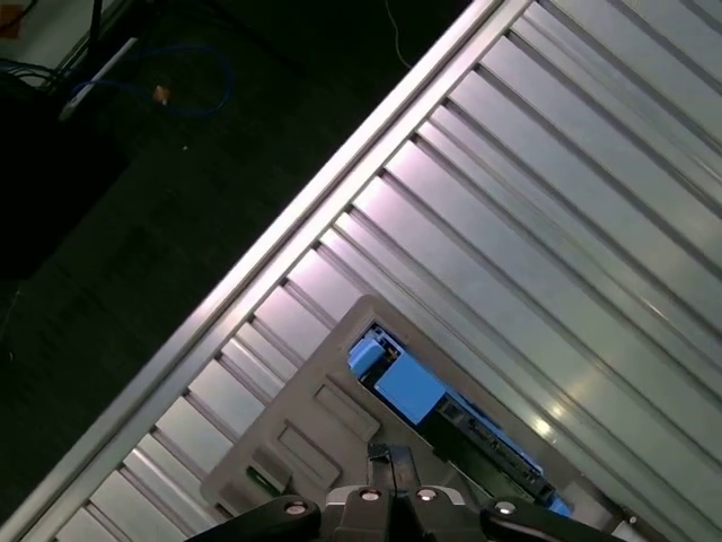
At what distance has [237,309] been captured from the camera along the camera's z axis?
359 mm

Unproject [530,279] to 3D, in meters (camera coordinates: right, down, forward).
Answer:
(0.136, 0.002, 0.359)

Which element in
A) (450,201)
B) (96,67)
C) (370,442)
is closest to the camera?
(370,442)

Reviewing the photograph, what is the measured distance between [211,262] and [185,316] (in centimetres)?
15.6

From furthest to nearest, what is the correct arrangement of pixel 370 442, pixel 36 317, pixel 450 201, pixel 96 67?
pixel 36 317
pixel 96 67
pixel 450 201
pixel 370 442

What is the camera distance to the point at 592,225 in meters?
0.360

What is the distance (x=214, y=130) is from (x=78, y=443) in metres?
0.988

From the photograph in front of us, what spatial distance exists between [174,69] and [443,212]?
1.123 metres

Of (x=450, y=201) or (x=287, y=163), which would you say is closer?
(x=450, y=201)

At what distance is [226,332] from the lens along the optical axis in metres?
0.359

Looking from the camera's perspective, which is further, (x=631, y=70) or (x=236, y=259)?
(x=236, y=259)

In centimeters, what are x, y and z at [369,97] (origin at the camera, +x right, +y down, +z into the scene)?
(2.1, -46.8, 116.6)

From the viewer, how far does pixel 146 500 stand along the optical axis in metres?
0.351

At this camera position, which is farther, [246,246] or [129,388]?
[246,246]

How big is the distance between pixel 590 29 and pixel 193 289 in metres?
1.035

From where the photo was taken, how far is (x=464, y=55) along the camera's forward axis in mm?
367

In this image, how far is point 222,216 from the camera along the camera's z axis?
3.814 ft

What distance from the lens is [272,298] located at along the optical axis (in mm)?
360

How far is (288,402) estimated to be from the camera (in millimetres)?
347

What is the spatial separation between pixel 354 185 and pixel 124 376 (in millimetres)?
1052

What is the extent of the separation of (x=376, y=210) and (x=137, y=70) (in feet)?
3.751

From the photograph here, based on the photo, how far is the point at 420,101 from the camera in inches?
14.42

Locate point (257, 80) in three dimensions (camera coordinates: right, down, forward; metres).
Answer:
(-0.276, -0.522, 1.183)
